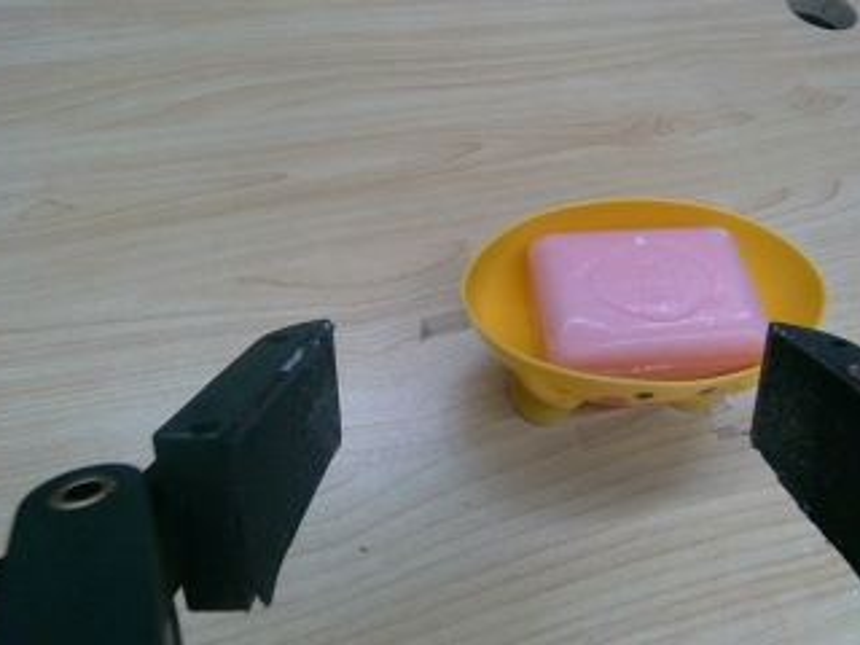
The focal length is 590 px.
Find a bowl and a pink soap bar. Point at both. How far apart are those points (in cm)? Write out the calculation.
Bowl: at (549, 388), depth ≈ 18.9 cm
Pink soap bar: at (651, 315), depth ≈ 19.1 cm
Offset across the image ≈ 4.1 cm
Depth offset = 19.1 - 18.9 = 0.2 cm
Total distance = √(offset across the image² + depth offset²) = √(4.1² + 0.2²) = 4.1 cm
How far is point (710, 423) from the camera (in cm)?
23.4
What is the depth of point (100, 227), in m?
0.25
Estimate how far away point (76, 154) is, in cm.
27.4
